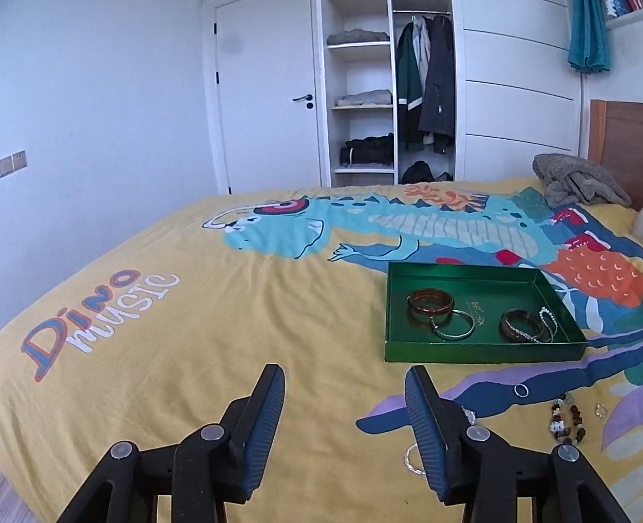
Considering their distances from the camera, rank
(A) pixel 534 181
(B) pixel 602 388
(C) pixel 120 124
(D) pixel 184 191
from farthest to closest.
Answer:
(D) pixel 184 191 → (C) pixel 120 124 → (A) pixel 534 181 → (B) pixel 602 388

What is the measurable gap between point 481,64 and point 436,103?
1.118ft

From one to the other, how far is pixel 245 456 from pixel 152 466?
2.7 cm

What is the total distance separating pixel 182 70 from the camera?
1963 mm

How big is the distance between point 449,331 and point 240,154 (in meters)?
2.425

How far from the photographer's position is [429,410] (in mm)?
83

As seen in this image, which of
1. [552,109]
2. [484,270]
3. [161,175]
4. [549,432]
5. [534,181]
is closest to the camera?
[549,432]

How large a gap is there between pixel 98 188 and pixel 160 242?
108.9 centimetres

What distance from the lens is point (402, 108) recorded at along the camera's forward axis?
1.569 m

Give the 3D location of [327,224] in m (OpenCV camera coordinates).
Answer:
(0.016, -0.100, 0.857)

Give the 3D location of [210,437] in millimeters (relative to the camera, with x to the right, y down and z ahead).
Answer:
(-30, 46, 71)

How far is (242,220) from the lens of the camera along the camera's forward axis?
987mm

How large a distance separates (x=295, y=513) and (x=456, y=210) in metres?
0.882

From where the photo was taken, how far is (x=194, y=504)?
48 millimetres

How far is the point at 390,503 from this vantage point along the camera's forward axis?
0.729ft

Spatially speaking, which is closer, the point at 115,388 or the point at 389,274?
the point at 115,388

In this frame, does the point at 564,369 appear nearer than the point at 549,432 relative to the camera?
No

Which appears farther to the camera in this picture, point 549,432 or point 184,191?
point 184,191

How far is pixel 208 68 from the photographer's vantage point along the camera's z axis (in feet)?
7.121

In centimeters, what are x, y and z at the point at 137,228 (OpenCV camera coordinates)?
(-121.7, -24.0, 183.3)

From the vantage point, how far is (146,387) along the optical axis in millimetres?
360

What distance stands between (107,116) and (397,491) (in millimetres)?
2144

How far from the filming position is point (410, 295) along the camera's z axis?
488mm
